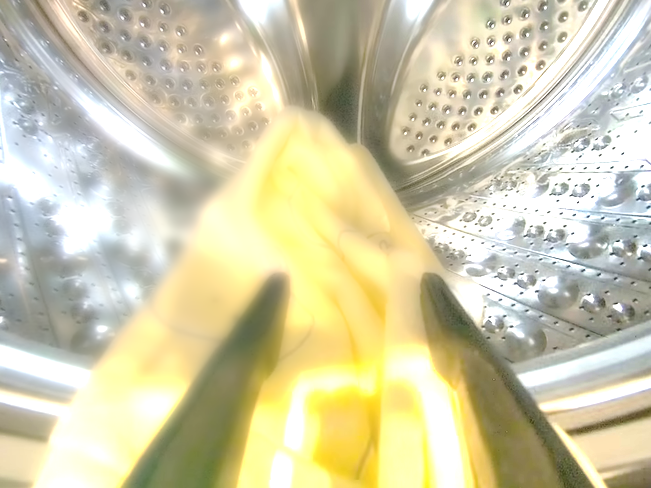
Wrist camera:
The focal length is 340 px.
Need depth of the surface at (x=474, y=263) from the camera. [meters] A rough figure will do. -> Maybe 0.27 meters.
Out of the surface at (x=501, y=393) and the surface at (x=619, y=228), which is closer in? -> That's the surface at (x=501, y=393).
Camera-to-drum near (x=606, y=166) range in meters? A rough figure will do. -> Roughly 0.22 meters.
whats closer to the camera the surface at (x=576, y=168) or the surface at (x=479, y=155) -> the surface at (x=576, y=168)
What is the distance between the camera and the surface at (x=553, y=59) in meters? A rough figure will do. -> 0.25 meters from the camera.
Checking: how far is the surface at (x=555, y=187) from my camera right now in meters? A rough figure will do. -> Its depth is about 0.25 meters.
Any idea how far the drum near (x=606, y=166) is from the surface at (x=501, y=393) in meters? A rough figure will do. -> About 0.25 meters apart.
